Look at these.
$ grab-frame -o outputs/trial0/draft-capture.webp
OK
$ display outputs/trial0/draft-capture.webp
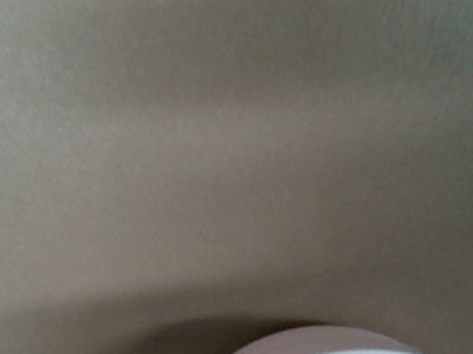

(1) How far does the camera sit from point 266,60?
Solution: 0.191m
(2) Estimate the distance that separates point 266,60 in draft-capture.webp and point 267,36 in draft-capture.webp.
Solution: 0.006m
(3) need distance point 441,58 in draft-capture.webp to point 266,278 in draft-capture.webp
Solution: 0.081m
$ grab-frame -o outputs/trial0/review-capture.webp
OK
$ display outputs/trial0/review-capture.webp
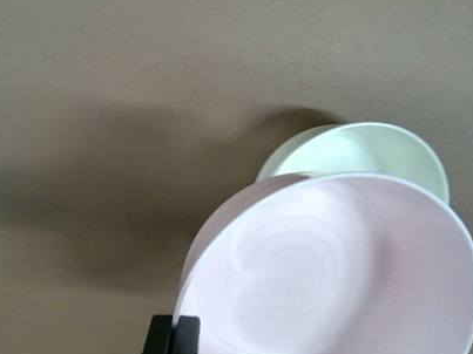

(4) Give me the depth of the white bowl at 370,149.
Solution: 0.278m
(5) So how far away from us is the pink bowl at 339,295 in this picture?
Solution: 0.200m
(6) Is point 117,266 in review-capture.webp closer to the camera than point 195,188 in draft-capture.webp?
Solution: no
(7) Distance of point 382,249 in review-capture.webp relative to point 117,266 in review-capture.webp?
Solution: 0.160m
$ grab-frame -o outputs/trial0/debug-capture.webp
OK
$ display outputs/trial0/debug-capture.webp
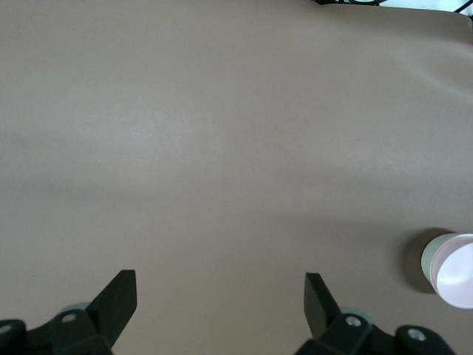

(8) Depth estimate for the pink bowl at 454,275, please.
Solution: 0.441m
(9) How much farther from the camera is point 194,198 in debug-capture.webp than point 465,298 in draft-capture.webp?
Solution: 0.296m
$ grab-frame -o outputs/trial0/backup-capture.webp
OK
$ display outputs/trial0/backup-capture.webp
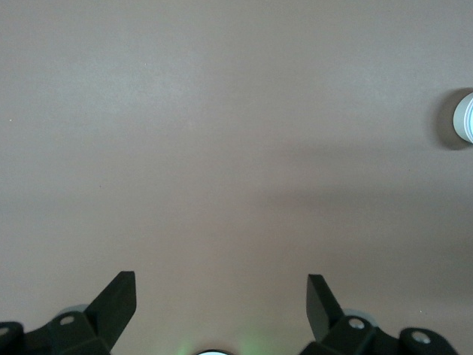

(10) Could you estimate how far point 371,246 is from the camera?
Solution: 0.609m
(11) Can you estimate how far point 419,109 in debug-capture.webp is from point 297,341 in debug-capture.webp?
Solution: 0.452m
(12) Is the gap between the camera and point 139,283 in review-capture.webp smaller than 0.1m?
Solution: no
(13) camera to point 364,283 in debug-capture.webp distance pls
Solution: 0.498m
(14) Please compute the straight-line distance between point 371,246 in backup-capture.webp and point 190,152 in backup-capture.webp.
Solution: 0.426m
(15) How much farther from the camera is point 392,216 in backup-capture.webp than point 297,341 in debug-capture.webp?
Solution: 0.088m
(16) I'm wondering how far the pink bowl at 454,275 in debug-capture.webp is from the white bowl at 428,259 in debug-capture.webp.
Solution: 0.039m
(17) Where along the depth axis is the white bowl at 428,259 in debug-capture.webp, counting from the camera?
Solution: 0.467m
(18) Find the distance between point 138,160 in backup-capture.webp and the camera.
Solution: 0.580m
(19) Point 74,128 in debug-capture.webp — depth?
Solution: 0.507m
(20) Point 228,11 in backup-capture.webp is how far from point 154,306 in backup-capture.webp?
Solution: 0.619m
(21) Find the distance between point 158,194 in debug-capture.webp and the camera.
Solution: 0.507m
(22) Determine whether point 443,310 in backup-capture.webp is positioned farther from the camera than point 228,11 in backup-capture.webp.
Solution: yes
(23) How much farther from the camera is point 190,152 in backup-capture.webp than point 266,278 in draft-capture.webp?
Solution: 0.376m
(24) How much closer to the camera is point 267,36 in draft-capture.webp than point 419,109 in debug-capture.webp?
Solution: 0.284m
